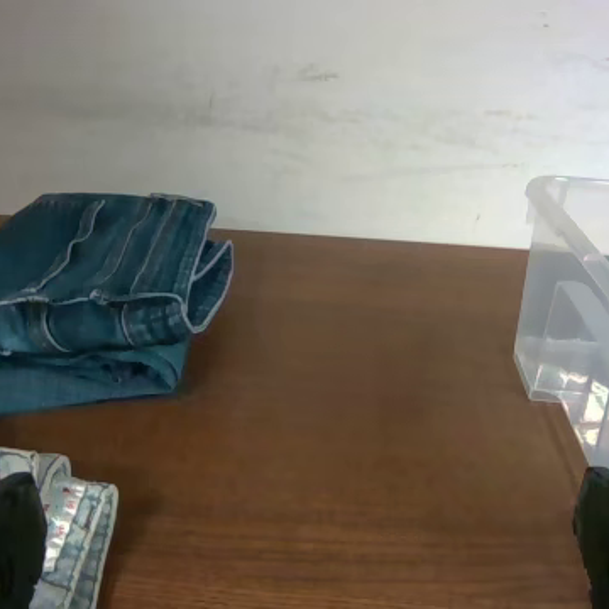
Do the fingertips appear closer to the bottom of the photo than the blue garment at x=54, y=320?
yes

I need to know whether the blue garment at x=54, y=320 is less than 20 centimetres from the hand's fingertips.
no

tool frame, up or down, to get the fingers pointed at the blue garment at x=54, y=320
down

